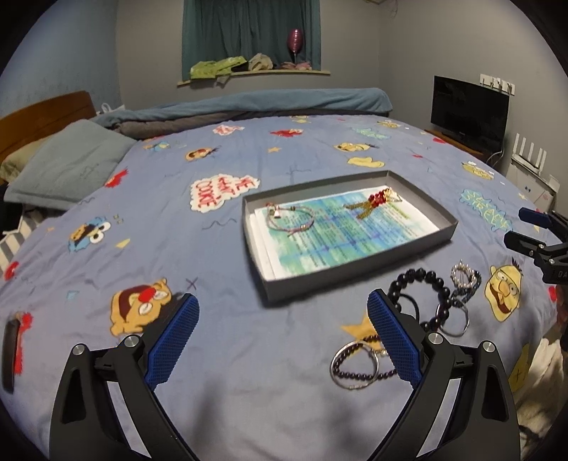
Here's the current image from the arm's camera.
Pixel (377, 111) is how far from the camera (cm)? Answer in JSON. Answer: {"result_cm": 112.4}
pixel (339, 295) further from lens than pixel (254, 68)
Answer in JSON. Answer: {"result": false}
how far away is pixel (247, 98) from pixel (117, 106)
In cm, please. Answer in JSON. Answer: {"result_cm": 148.2}
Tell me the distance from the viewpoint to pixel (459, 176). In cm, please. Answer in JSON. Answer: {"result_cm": 46.1}
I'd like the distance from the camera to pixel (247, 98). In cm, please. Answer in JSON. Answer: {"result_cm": 102.5}
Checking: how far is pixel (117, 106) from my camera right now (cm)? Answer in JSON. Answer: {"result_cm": 134.3}
